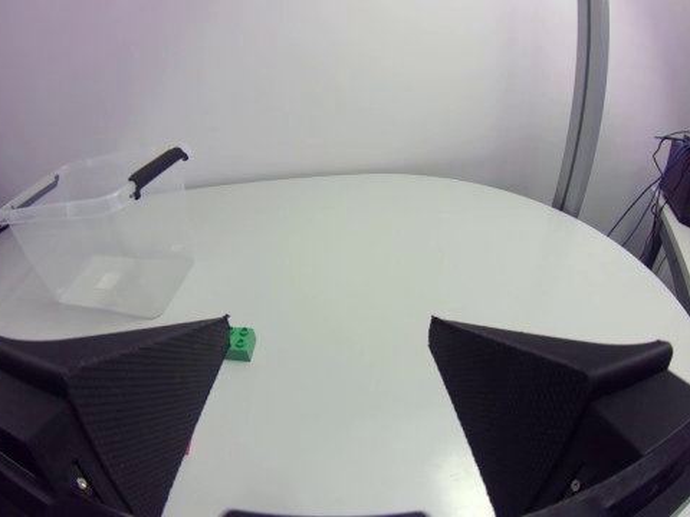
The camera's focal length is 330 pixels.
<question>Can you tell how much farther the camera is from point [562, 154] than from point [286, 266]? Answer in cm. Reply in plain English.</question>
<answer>Along the optical axis, point [562, 154] is offset behind point [286, 266] by 31.2 cm.</answer>
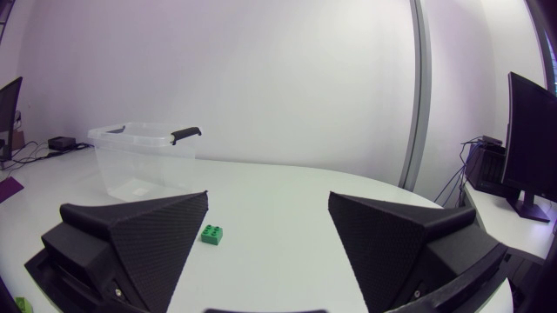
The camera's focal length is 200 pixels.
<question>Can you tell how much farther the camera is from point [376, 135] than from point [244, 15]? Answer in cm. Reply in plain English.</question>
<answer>Along the optical axis, point [376, 135] is offset behind point [244, 15] by 12.7 cm.</answer>
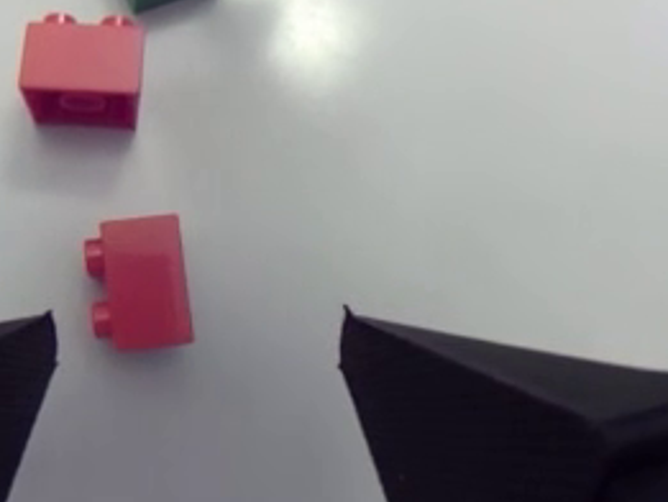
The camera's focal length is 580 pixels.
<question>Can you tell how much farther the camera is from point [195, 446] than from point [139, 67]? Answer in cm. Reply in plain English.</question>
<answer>Along the optical axis, point [195, 446] is offset behind point [139, 67] by 2.9 cm.</answer>
